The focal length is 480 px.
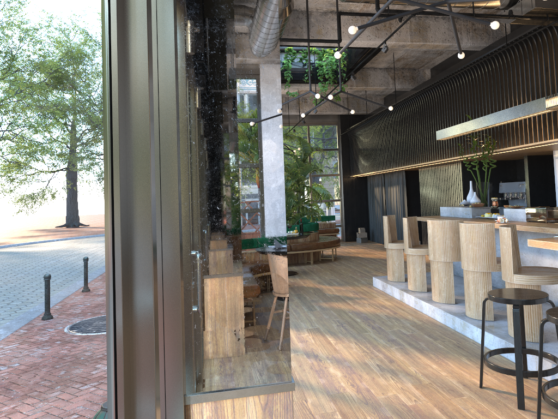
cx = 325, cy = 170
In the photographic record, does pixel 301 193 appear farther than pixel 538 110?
Yes

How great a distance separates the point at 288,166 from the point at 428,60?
4.00 meters

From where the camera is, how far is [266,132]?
182 cm

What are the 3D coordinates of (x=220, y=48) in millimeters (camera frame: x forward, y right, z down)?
(1804, -389, -454)

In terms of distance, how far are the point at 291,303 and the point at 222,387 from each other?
509 centimetres

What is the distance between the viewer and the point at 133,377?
0.94 meters

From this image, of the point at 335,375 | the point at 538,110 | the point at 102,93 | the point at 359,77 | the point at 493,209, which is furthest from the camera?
the point at 359,77

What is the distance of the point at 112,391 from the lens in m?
0.84

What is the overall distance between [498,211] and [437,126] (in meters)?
3.34

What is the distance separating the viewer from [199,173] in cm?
176

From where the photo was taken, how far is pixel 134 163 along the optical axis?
0.96m

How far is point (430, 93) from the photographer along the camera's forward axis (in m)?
9.53

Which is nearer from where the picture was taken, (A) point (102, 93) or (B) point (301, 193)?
(A) point (102, 93)

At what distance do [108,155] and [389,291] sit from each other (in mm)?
6478

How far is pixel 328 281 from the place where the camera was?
27.2 feet

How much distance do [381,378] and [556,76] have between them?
14.3 ft

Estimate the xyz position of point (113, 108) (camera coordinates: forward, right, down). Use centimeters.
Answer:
(89, -39, -12)

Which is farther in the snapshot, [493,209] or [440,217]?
[440,217]

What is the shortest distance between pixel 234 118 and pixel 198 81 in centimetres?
18

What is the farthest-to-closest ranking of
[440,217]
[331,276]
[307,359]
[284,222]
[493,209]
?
[331,276]
[440,217]
[493,209]
[307,359]
[284,222]

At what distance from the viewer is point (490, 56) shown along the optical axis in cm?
671

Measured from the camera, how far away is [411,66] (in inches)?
454

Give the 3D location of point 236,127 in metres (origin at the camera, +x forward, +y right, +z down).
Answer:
(1.80, -0.33, -0.16)
